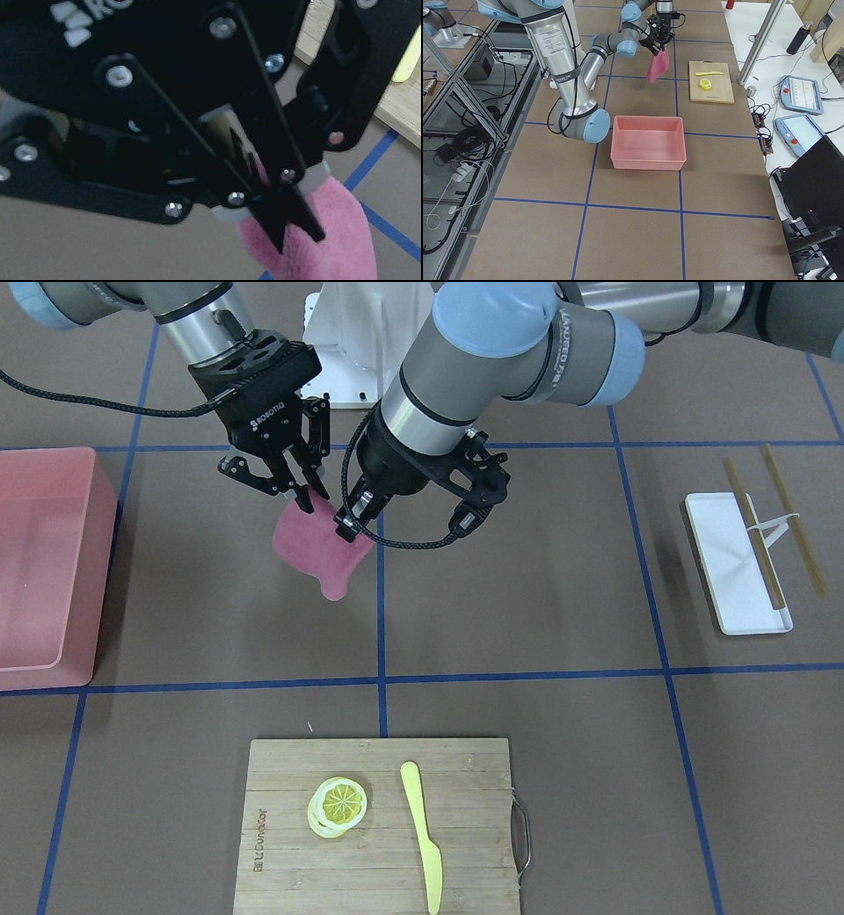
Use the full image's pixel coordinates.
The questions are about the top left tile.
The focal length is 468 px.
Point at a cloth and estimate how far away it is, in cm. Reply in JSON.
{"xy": [324, 261], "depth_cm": 16.1}
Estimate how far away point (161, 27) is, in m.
0.093
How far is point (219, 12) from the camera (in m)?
0.094
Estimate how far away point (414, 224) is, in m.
0.397
